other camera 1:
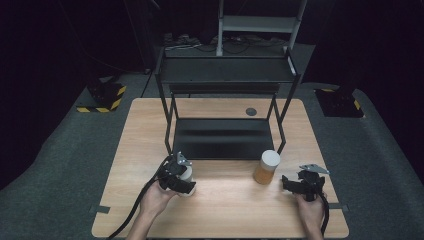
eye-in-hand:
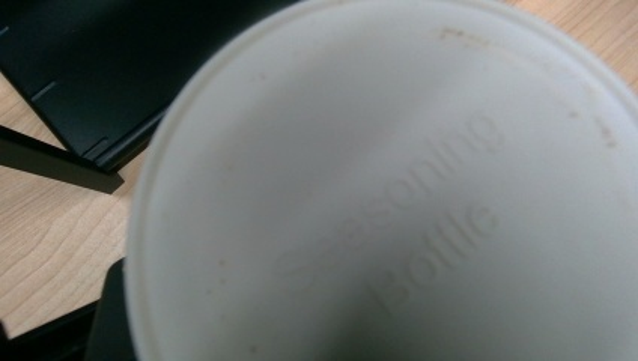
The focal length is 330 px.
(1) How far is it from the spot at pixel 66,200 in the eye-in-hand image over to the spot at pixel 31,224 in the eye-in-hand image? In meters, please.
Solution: About 0.023m.
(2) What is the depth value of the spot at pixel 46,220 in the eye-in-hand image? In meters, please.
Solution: About 0.188m.
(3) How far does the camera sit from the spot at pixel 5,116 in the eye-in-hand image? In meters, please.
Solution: About 0.201m.
